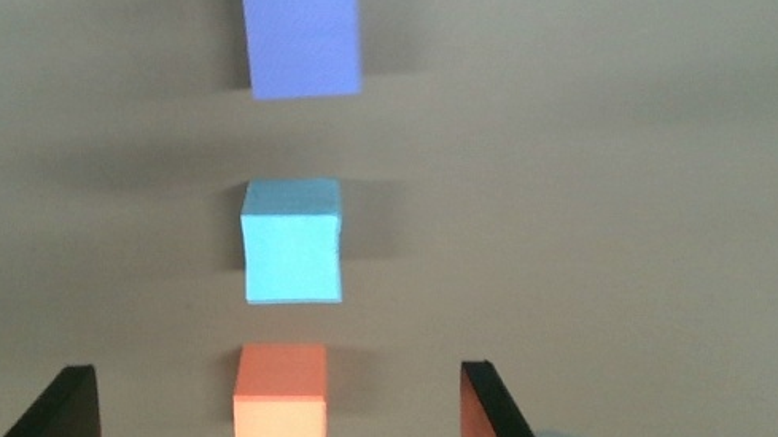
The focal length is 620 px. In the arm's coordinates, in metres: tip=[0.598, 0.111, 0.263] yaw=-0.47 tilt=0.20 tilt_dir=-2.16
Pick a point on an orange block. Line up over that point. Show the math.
Orange block: pixel (282, 377)
Where the gripper would land: (309, 116)
Gap right in the picture ~ -0.022 m
Gap up in the picture ~ -0.183 m
Picture right, in the arm's axes = (cos(yaw), sin(yaw)) = (cos(-0.47), sin(-0.47)) = (0.892, -0.453)
Picture up, in the arm's axes = (-sin(yaw), cos(yaw)) = (0.453, 0.892)
Move = gap right * picture right + gap up * picture up = -0.022 * (0.892, -0.453) + (-0.183) * (0.453, 0.892) = (-0.103, -0.153) m
Goal = tip + move = (0.598, 0.111) + (-0.103, -0.153) = (0.495, -0.042) m
Distance to move = sqrt((-0.103)**2 + (-0.153)**2) = 0.184 m
Lined up before moving (within 0.02 m)? 0.184 >= 0.02, so no
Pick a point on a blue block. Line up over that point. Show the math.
Blue block: pixel (290, 216)
Where the gripper would land: (309, 116)
Gap right in the picture ~ -0.011 m
Gap up in the picture ~ -0.047 m
Picture right, in the arm's axes = (cos(yaw), sin(yaw)) = (cos(-0.47), sin(-0.47)) = (0.892, -0.453)
Picture up, in the arm's axes = (-sin(yaw), cos(yaw)) = (0.453, 0.892)
Move = gap right * picture right + gap up * picture up = -0.011 * (0.892, -0.453) + (-0.047) * (0.453, 0.892) = (-0.031, -0.037) m
Goal = tip + move = (0.598, 0.111) + (-0.031, -0.037) = (0.567, 0.074) m
Distance to move = sqrt((-0.031)**2 + (-0.037)**2) = 0.048 m
Lined up before moving (within 0.02 m)? 0.048 >= 0.02, so no
